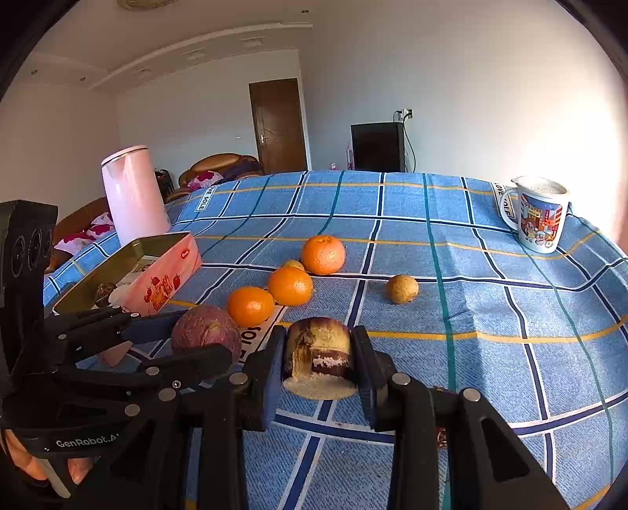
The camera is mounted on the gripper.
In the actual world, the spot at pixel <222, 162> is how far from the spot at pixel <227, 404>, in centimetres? 401.9
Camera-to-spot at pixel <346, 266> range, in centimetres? 26.2
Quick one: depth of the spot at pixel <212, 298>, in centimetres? 23.3
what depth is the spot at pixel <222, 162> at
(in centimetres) 336.4
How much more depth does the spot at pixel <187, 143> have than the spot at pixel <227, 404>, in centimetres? 328.9
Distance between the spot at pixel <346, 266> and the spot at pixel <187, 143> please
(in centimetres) 444.0
